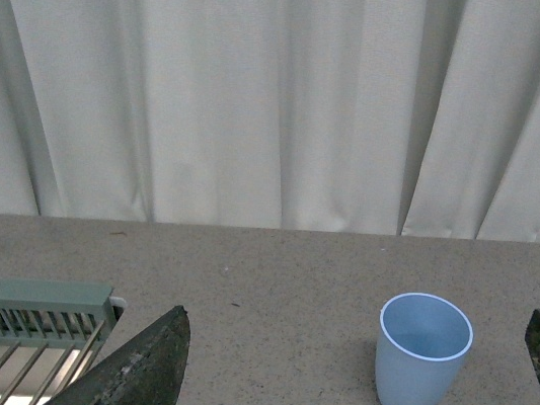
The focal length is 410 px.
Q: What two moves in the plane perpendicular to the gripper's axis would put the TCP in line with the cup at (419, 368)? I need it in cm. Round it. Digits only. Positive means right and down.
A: 7, 17
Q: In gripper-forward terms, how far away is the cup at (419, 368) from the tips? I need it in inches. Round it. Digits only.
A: 6
